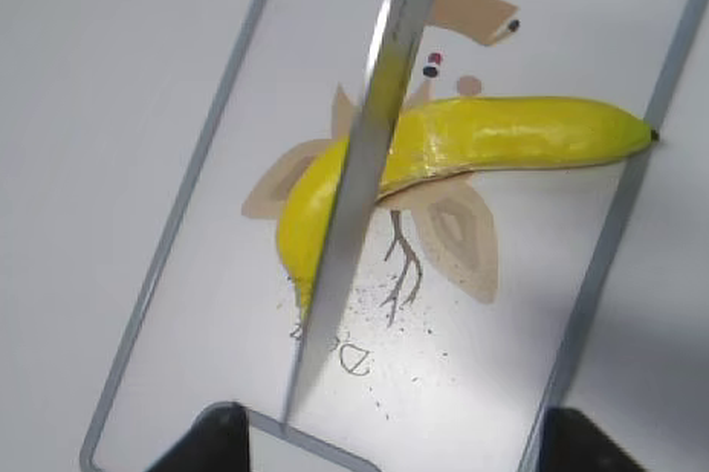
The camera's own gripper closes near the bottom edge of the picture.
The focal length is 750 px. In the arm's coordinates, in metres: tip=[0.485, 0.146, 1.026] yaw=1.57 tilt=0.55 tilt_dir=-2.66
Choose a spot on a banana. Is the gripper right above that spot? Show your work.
Banana: pixel (454, 136)
Where the gripper would land: (518, 390)
Gap right in the picture ≈ -0.023 m
Gap up in the picture ≈ 0.111 m
Picture right, in the arm's axes = (cos(yaw), sin(yaw)) = (cos(1.57), sin(1.57)) = (0.001, 1.000)
Picture up, in the arm's axes = (-sin(yaw), cos(yaw)) = (-1.000, 0.001)
Move = gap right × picture right + gap up × picture up = -0.023 × (0.001, 1.000) + 0.111 × (-1.000, 0.001) = (-0.111, -0.023) m
Target = tip + move = (0.485, 0.146) + (-0.111, -0.023) = (0.374, 0.123) m
Length of the move = √((-0.111)² + (-0.023)²) = 0.113 m
Lined up (within 0.02 m)? 0.113 ≥ 0.02, so no
